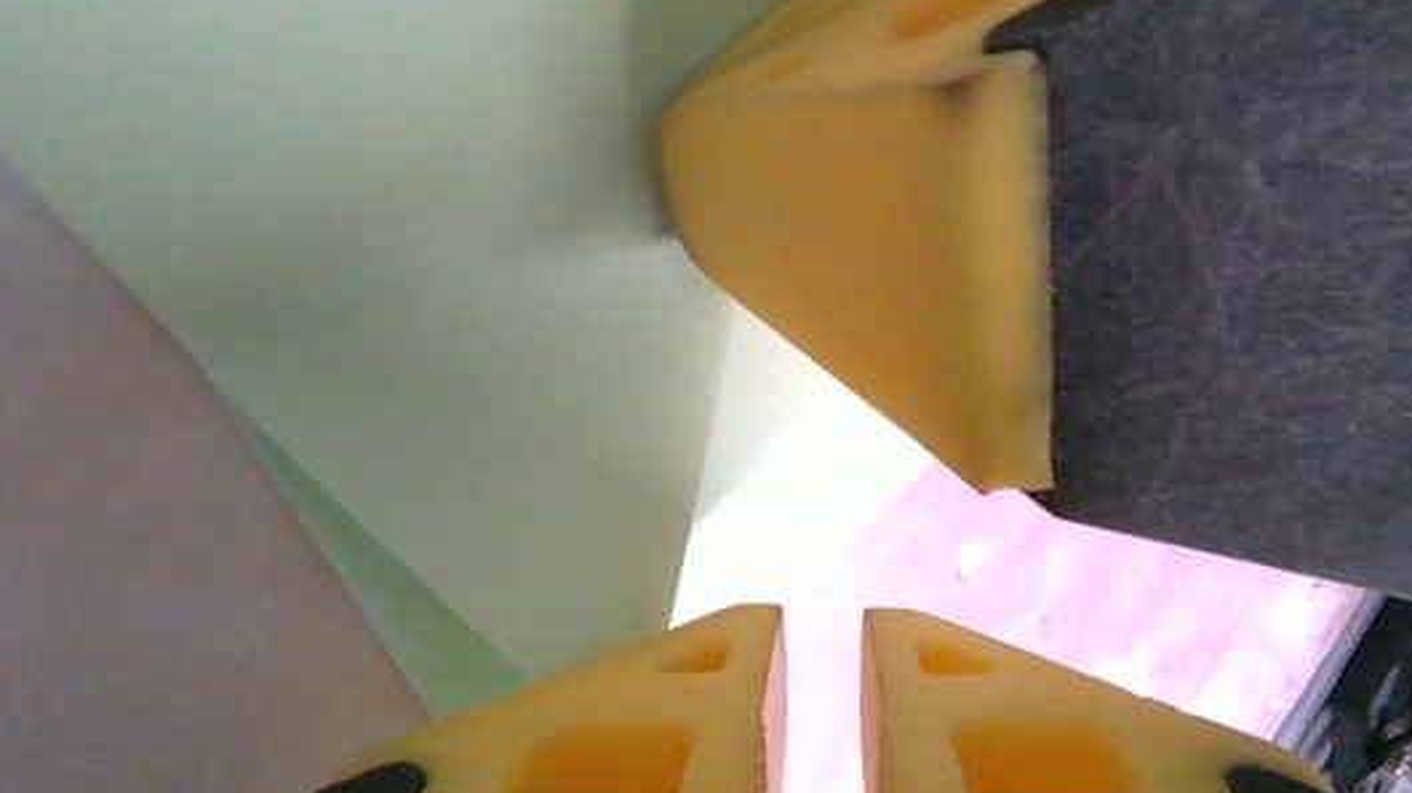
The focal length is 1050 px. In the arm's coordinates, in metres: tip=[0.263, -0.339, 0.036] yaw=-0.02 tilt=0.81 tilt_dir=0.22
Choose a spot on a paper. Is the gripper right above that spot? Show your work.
Paper: at (342, 100)
Where the gripper would land: (689, 576)
Gap right in the image ≈ -0.029 m
Gap up in the image ≈ 0.050 m
Image right, in the arm's axes = (cos(yaw), sin(yaw)) = (cos(-0.02), sin(-0.02)) = (1.000, -0.020)
Image up, in the arm's axes = (-sin(yaw), cos(yaw)) = (0.020, 1.000)
Move = gap right * image right + gap up * image up = -0.029 * (1.000, -0.020) + 0.050 * (0.020, 1.000) = (-0.028, 0.051) m
Goal = tip + move = (0.263, -0.339) + (-0.028, 0.051) = (0.235, -0.288) m
Distance to move = sqrt((-0.028)^2 + 0.051^2) = 0.058 m
Lined up (within 0.02 m)? 0.058 >= 0.02, so no
